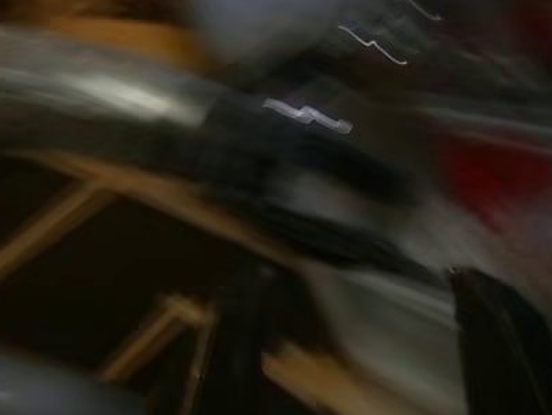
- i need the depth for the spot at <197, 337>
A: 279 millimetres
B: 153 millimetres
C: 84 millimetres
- C
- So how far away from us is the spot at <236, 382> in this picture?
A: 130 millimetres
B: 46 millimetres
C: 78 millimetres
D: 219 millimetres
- C
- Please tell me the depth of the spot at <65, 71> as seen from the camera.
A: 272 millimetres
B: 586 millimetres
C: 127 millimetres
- A
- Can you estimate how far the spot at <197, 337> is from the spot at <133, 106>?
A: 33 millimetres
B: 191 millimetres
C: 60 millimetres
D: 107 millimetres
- B
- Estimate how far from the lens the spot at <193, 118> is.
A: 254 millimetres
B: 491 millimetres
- A
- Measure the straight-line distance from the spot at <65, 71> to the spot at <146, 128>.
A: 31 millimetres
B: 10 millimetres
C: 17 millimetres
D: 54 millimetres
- D
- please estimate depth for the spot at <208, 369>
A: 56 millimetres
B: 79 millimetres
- B
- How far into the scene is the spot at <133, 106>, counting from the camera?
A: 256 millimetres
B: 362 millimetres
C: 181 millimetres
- A
